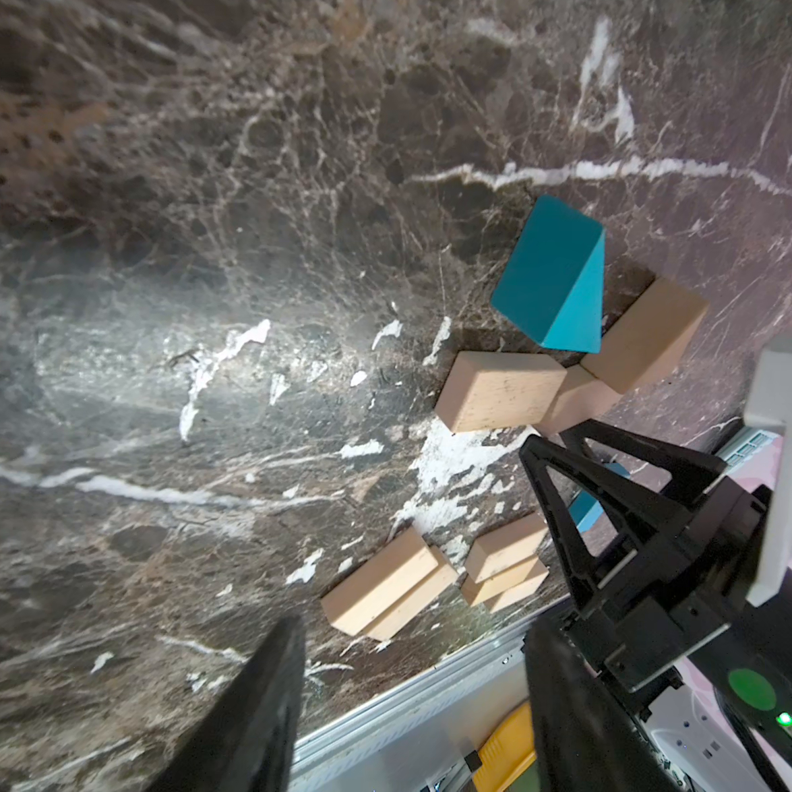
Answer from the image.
For the teal rectangular block @ (549, 284), the width is 3.4 centimeters.
